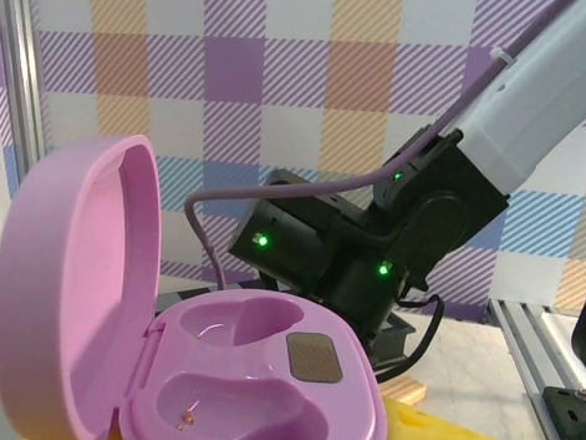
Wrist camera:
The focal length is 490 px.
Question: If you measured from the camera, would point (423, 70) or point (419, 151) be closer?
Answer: Point (419, 151).

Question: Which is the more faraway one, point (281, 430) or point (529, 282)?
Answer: Point (529, 282).

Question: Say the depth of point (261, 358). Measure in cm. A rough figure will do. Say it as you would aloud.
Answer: Eight centimetres.

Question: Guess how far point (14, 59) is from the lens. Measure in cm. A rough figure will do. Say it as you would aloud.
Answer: Seventy-two centimetres.

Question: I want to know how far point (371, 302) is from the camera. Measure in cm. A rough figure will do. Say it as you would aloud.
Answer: Thirty-four centimetres.

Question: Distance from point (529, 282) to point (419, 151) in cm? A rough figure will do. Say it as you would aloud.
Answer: Forty-eight centimetres.

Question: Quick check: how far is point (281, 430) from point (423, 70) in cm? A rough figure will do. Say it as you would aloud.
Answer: Sixty-five centimetres.

